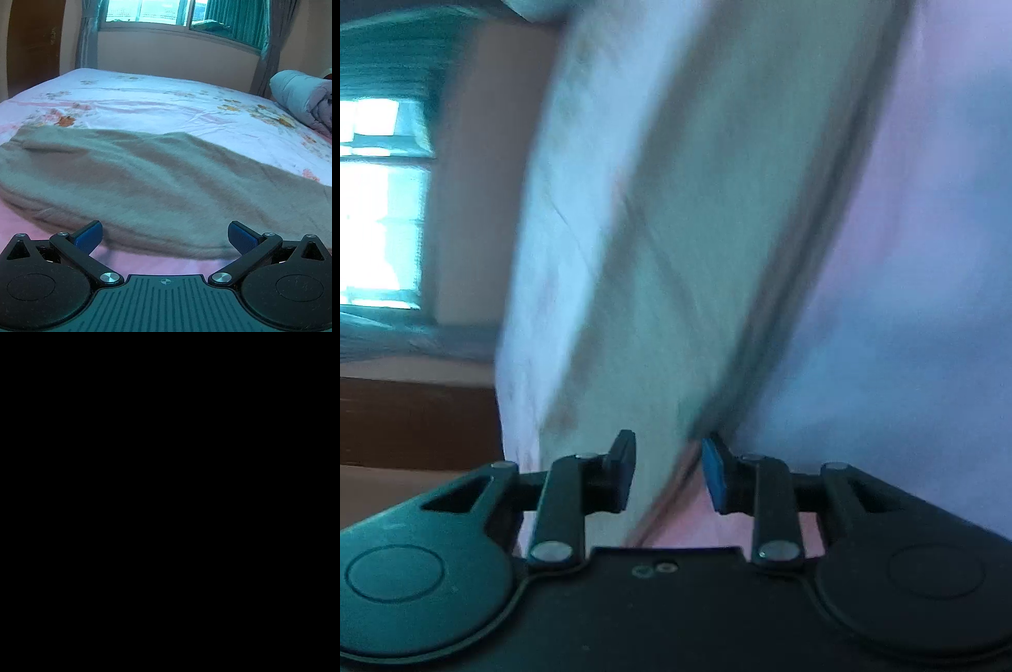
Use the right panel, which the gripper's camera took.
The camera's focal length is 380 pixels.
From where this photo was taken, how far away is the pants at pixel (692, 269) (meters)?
0.211 m.
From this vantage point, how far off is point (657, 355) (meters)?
0.238 m.
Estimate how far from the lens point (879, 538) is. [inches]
2.2 in.
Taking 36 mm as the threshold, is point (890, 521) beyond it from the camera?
Yes.
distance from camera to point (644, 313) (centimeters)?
25.9 cm.
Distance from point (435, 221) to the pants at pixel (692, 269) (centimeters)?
182.2 cm.
